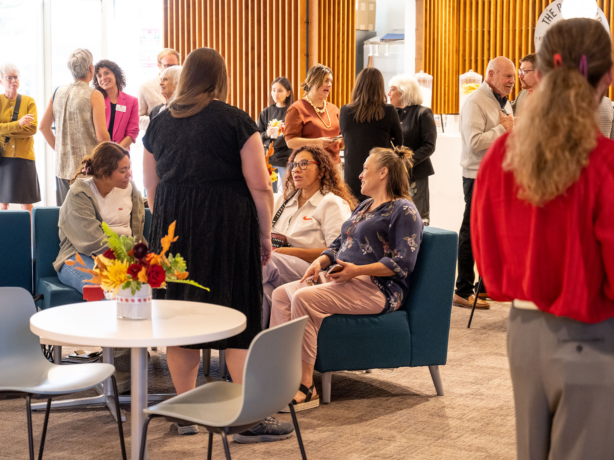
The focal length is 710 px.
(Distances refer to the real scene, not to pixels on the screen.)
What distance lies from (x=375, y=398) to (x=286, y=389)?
142 cm

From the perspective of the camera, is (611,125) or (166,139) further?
(611,125)

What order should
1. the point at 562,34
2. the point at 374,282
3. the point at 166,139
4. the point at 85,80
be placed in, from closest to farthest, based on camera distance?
the point at 562,34, the point at 166,139, the point at 374,282, the point at 85,80

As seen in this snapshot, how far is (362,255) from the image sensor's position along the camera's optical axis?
3.33m

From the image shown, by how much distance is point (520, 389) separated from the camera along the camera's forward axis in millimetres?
1549

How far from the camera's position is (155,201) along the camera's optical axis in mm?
2833

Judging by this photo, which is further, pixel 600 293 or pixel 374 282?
pixel 374 282

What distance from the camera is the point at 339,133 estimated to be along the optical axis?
17.6 feet

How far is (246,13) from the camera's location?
9.03 m

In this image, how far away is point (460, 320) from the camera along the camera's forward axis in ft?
16.4

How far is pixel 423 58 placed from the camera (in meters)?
9.33

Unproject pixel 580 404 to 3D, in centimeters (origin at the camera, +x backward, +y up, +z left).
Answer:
(-145, -36, -56)

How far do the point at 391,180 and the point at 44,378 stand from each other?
5.83ft

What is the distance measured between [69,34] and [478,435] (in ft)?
27.9

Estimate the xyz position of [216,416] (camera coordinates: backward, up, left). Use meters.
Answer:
(-2.10, -0.55, 0.26)

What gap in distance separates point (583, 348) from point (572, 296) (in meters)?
0.12

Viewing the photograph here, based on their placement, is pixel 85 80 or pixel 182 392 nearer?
pixel 182 392

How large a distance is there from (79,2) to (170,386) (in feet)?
24.4

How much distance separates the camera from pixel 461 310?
5.31m

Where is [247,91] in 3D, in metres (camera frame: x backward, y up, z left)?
(-9.17, 1.77, 0.76)

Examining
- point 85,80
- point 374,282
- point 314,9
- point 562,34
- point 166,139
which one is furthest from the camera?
point 314,9

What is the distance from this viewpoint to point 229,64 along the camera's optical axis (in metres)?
9.14

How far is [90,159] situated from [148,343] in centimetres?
204
